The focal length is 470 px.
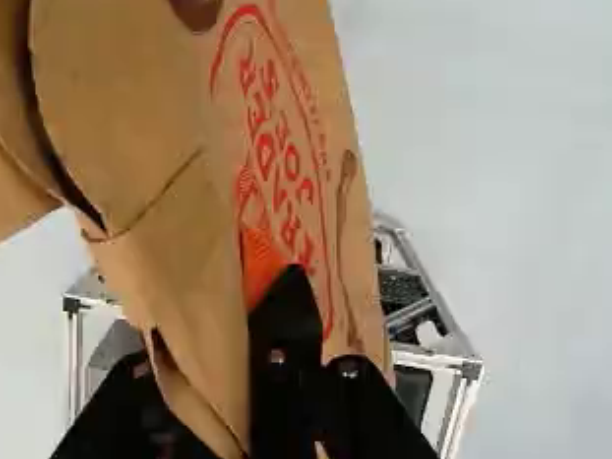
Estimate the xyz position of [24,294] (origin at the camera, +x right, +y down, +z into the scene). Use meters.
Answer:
(-0.778, 0.182, 1.239)

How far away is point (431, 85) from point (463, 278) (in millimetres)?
489

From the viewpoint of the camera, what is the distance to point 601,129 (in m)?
1.122

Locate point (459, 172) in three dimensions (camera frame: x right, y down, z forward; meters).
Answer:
(0.354, -0.139, 1.154)

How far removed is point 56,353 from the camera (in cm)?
130.4

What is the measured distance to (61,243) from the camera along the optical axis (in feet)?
3.897

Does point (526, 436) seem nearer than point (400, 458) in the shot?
No

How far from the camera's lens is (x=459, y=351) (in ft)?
2.330

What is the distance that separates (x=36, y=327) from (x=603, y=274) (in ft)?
4.836

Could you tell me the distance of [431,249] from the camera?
1227mm

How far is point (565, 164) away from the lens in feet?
3.776

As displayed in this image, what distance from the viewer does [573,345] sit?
1.324 metres

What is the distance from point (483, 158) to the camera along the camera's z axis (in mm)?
1142

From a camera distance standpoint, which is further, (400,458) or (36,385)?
(36,385)

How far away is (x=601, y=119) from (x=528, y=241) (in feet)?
1.040

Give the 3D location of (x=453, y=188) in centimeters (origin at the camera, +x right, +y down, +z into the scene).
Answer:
(34.3, -10.4, 116.9)

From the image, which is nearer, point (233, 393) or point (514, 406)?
point (233, 393)

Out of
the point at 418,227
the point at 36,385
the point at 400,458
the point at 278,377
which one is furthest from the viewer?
the point at 36,385

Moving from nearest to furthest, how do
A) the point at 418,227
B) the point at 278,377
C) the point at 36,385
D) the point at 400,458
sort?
the point at 400,458
the point at 278,377
the point at 418,227
the point at 36,385

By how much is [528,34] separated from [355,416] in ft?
3.719

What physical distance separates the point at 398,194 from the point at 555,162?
0.355 metres

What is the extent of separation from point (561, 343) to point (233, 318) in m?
1.375

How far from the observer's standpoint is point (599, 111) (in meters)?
1.108
